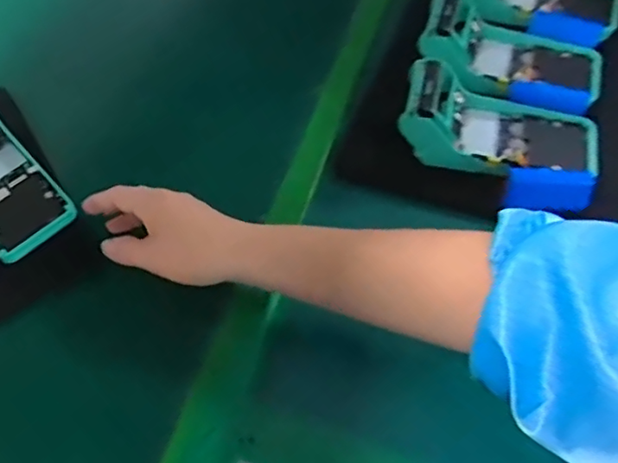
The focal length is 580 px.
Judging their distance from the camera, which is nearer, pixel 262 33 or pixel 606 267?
pixel 606 267

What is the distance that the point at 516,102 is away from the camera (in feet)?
1.833

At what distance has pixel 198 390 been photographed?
0.456 meters

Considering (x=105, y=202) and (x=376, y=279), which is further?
(x=105, y=202)

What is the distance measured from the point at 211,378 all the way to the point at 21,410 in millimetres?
154

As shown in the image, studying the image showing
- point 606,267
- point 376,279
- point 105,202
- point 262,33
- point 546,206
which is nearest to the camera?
point 606,267

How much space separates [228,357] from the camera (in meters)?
0.459

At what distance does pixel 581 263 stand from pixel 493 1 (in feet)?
1.378

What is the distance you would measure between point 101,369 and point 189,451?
0.122 meters

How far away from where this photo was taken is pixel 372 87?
0.549 m

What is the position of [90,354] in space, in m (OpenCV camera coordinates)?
(-0.182, 0.103, 0.469)

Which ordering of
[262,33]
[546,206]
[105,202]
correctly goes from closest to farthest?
[105,202] → [546,206] → [262,33]

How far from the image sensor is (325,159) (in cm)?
52.9

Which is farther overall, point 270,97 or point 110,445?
point 270,97

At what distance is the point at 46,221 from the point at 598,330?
1.317ft

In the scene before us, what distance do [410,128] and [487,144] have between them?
0.082 m

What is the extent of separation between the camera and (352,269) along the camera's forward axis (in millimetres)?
394

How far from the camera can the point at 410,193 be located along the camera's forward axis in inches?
21.02

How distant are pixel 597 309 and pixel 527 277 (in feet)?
0.118

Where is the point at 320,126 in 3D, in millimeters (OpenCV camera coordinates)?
(10, -99, 545)

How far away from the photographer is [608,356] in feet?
0.947

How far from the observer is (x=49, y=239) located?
0.470 metres

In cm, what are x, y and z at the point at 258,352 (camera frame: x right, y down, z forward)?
(-4.0, 9.7, 46.0)
